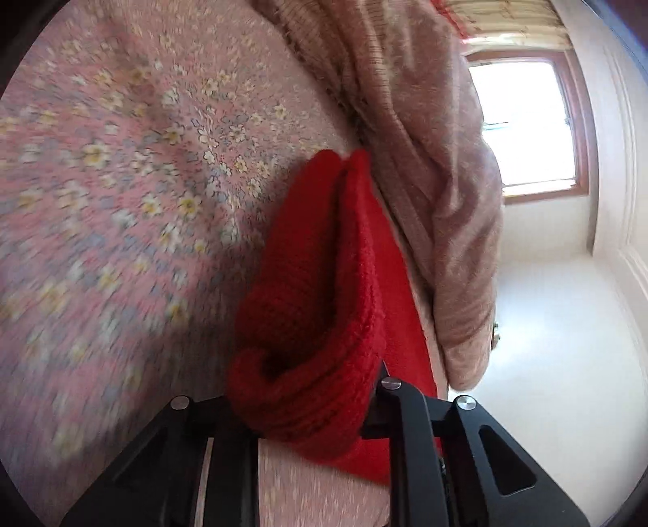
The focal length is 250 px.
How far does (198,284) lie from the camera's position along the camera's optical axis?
0.295 ft

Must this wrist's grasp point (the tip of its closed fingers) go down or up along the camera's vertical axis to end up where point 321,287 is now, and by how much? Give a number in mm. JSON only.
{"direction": "up", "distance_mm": 29}

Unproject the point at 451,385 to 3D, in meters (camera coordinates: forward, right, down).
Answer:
(0.765, 0.467, 0.417)

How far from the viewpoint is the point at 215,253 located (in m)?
0.10

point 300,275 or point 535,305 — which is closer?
point 300,275

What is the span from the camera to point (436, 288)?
40.9cm

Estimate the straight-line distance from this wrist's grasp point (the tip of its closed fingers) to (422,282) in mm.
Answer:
359

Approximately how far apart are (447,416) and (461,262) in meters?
0.33

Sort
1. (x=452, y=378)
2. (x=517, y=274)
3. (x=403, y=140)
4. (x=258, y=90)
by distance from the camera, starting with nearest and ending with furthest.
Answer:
1. (x=258, y=90)
2. (x=403, y=140)
3. (x=452, y=378)
4. (x=517, y=274)

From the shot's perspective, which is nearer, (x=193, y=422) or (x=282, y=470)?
(x=193, y=422)

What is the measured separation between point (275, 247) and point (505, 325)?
249.9cm

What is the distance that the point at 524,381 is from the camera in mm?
1356

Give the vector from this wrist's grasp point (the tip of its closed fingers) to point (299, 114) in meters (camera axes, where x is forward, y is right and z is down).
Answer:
(0.038, -0.020, -0.160)

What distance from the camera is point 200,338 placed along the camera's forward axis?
0.285 ft

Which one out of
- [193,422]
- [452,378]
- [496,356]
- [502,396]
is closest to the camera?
[193,422]

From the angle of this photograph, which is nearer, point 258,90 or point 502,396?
point 258,90

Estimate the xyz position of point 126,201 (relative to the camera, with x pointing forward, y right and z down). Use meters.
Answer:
(0.065, -0.070, -0.025)

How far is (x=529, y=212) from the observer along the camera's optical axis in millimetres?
1926

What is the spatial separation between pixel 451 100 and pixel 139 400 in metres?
0.34

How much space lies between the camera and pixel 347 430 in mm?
61

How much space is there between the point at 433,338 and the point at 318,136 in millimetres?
496

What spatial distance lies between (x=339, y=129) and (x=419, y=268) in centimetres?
26.8

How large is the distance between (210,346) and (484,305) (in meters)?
0.51

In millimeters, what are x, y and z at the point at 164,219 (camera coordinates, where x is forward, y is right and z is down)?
(79, -61, -20)

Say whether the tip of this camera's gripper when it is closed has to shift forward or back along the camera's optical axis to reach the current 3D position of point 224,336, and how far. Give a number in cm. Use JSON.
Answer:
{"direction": "back", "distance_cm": 3.3}

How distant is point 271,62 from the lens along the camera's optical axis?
14.4cm

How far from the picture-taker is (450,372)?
0.68 meters
